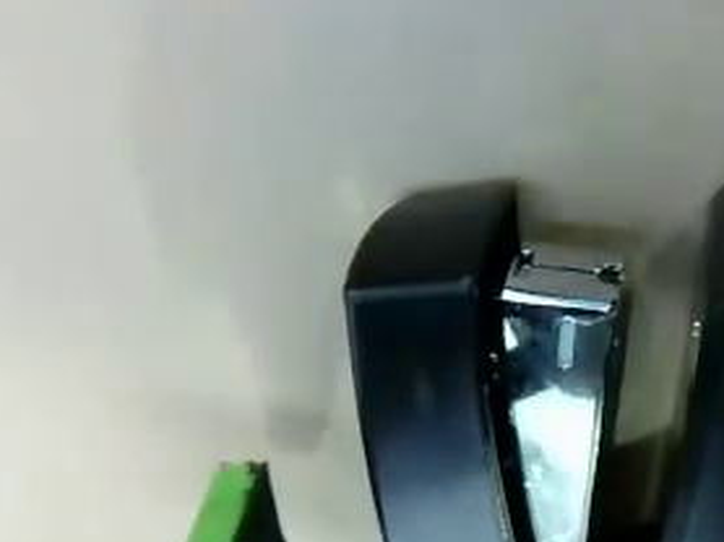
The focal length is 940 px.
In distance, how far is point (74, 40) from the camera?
0.13 meters

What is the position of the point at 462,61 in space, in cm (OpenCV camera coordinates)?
(1.3, -2.7, 12.0)

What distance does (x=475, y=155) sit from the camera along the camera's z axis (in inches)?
4.97

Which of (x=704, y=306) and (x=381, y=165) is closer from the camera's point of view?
(x=704, y=306)

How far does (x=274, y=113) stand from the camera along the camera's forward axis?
131 millimetres

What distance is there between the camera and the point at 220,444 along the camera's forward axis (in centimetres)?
16.5

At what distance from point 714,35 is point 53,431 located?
0.14 m

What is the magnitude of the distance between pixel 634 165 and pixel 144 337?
3.34 inches

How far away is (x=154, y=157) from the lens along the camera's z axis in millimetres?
140

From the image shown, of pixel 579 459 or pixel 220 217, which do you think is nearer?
pixel 579 459

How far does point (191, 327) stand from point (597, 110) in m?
0.07

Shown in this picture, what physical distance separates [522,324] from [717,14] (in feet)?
0.15

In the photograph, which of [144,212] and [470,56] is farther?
[144,212]

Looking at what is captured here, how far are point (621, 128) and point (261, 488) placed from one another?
7.2cm

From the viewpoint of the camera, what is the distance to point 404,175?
5.14 inches

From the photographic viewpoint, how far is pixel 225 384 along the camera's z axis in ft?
0.52

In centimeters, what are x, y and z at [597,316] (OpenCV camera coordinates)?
(2.8, 0.5, 11.0)

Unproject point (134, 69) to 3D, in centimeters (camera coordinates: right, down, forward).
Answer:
(-3.3, -2.9, 13.3)

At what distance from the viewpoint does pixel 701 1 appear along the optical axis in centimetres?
10.8

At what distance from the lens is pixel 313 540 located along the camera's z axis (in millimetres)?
171
